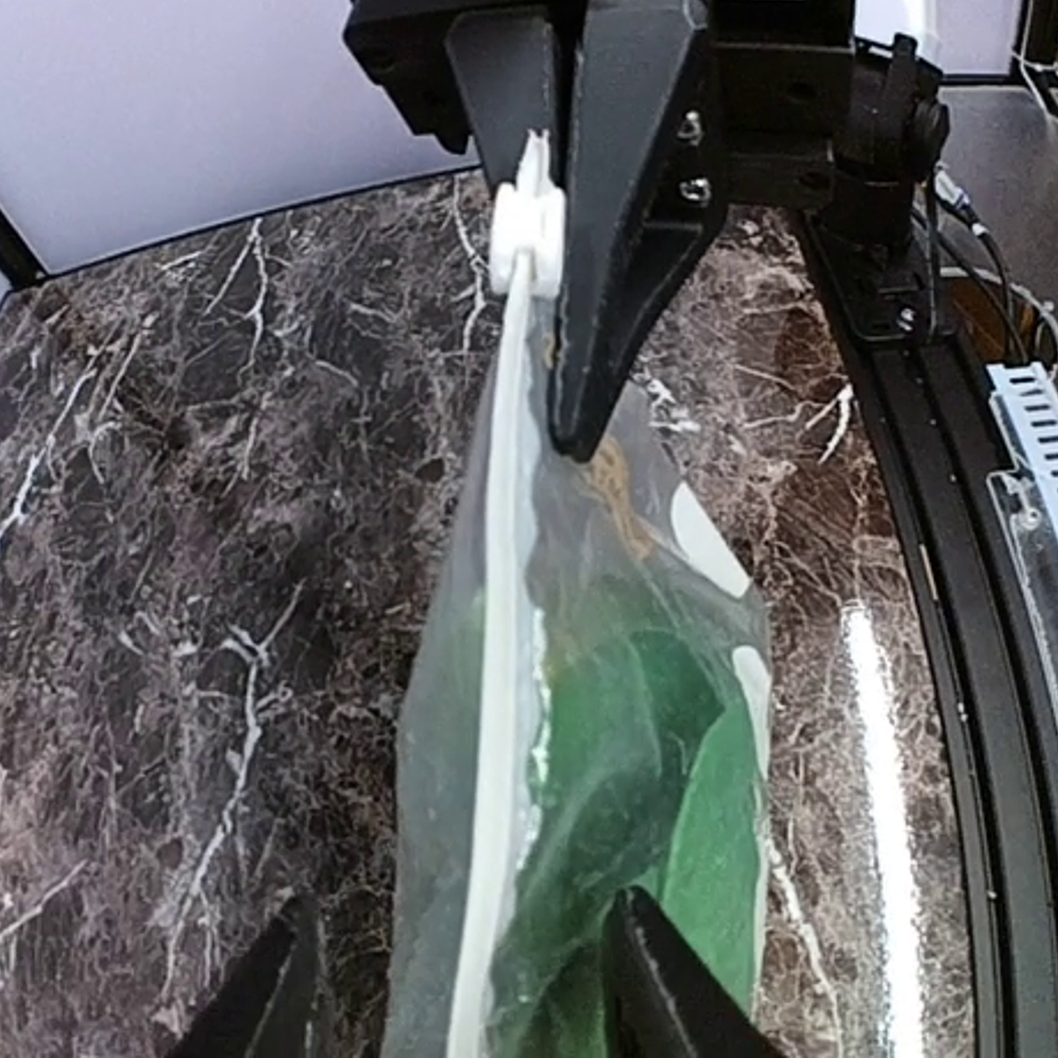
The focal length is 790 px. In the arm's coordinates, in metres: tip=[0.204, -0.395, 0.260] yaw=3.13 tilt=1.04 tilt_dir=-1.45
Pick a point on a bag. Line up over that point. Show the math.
Bag: pixel (584, 741)
Where the gripper would land: (467, 926)
Gap right in the image ≈ 0.017 m
Gap up in the image ≈ 0.024 m
Image right, in the arm's axes = (cos(yaw), sin(yaw)) = (cos(3.13), sin(3.13)) = (-1.000, 0.012)
Image up, in the arm's axes = (-sin(yaw), cos(yaw)) = (-0.012, -1.000)
Move = gap right * image right + gap up * image up = 0.017 * (-1.000, 0.012) + 0.024 * (-0.012, -1.000) = (-0.017, -0.024) m
New position = tip + move = (0.204, -0.395) + (-0.017, -0.024) = (0.187, -0.419) m
Length of the move = sqrt((-0.017)^2 + (-0.024)^2) = 0.029 m
Lined up to begin with (within 0.02 m)? 0.029 >= 0.02, so no
